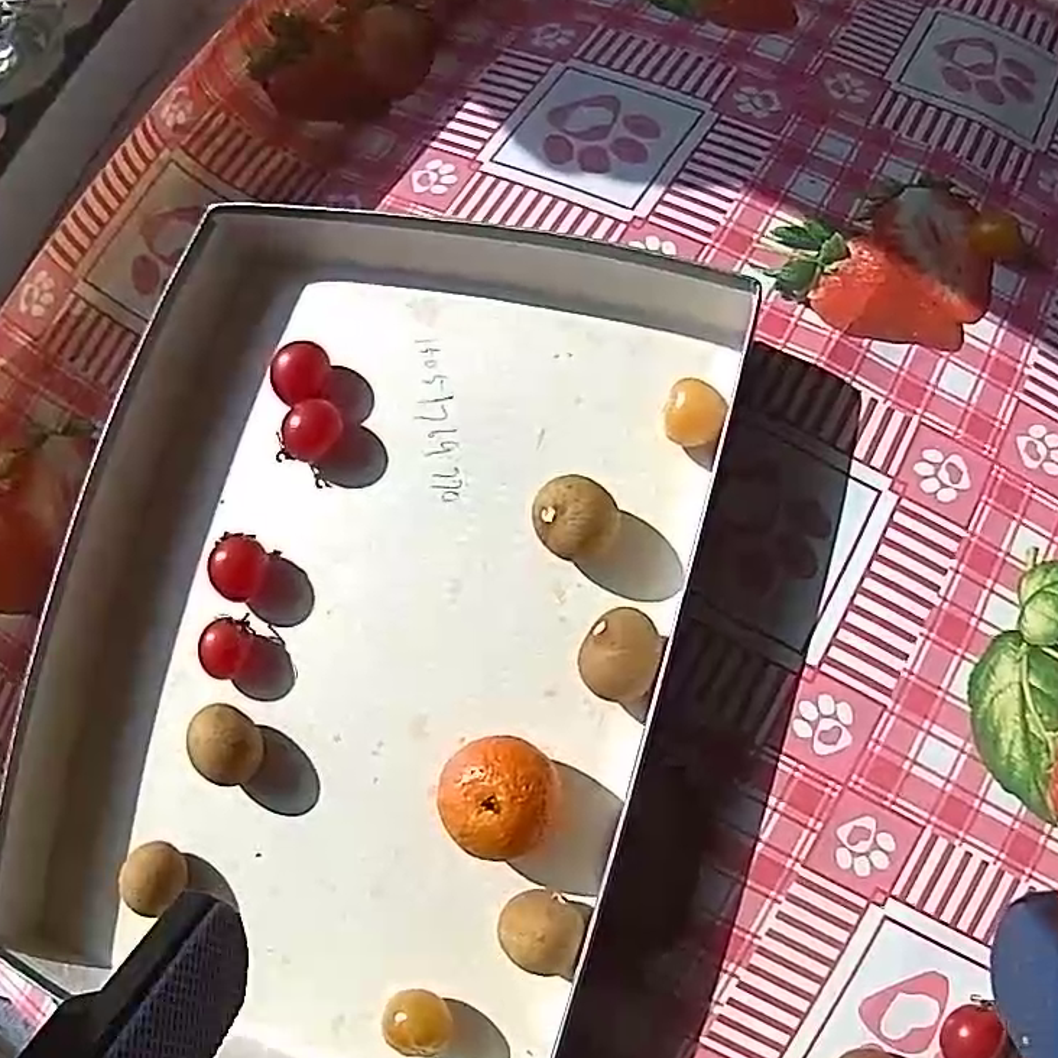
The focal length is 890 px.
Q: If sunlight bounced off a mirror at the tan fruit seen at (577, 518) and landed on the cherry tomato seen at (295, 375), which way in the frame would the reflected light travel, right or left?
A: left
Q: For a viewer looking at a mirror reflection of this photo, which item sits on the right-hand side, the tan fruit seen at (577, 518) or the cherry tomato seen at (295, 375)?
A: the cherry tomato
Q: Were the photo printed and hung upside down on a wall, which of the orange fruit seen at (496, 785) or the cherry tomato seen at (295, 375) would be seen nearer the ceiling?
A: the orange fruit
